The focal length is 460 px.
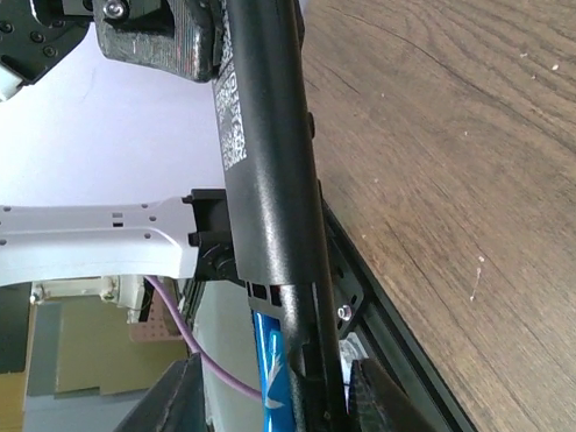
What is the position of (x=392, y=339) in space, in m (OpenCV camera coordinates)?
(0.090, 0.106, 0.387)

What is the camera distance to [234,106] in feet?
0.308

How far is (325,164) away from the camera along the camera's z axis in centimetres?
51.6

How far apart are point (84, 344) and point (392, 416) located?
3.912 meters

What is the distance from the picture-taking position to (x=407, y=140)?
15.38 inches

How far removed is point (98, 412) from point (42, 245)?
350.2 centimetres

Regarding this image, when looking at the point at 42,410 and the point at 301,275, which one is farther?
the point at 42,410

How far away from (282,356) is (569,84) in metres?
0.264

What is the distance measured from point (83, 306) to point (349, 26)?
3.681 metres

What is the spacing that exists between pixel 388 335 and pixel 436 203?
12.4 cm

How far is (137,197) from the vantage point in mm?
754

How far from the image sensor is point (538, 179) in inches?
11.00

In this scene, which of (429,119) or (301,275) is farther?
(429,119)

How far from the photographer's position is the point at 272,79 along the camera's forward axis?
3.53 inches

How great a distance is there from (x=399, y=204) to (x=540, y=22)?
0.555 feet

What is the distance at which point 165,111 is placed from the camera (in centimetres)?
67.7

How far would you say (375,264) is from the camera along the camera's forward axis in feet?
1.379

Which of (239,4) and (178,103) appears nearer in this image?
(239,4)

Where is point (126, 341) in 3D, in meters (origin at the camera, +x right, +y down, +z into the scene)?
(-1.289, 1.001, 3.590)

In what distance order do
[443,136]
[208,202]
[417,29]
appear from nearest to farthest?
[443,136] → [417,29] → [208,202]

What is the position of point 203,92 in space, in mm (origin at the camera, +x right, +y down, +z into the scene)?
(-127, -184, 678)

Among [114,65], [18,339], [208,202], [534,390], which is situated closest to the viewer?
[534,390]

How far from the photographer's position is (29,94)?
0.599 metres
